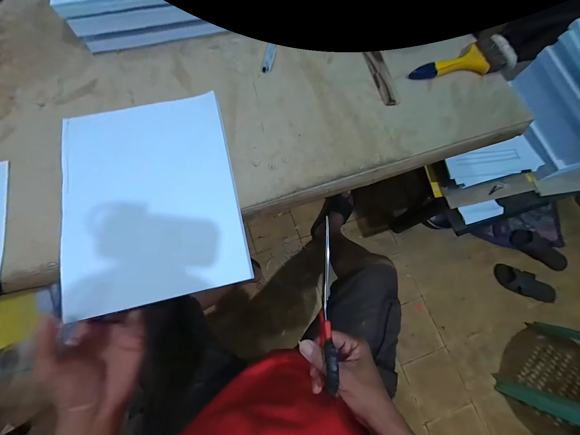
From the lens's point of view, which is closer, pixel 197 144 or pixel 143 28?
pixel 197 144

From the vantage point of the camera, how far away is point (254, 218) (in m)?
1.05

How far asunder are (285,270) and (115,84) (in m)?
0.79

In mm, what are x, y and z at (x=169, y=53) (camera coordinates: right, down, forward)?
(-197, -267, 405)

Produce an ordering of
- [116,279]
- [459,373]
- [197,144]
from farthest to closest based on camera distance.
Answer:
1. [459,373]
2. [197,144]
3. [116,279]

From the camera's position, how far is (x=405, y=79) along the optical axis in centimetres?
39.7

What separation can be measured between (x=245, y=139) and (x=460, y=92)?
13.58 inches

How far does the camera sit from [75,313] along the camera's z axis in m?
0.28

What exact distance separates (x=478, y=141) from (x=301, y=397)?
45.8 centimetres

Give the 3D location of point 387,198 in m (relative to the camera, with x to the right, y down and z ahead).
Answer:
(0.396, -0.076, 1.005)

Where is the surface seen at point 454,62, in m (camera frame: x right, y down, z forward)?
(0.257, -0.243, 0.389)

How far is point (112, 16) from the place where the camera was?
366mm

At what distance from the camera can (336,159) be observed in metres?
0.36

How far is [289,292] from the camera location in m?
0.99

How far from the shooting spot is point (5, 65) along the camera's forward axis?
1.250ft

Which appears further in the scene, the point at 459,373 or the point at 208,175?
the point at 459,373

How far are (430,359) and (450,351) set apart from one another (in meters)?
0.08

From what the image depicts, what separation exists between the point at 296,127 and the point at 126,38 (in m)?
0.31

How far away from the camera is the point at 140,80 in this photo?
39.1 cm

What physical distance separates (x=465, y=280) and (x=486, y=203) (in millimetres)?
524

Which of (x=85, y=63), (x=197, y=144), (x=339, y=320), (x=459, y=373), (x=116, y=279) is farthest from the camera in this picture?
(x=459, y=373)

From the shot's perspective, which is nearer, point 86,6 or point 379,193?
point 86,6

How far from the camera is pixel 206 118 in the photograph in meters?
0.35
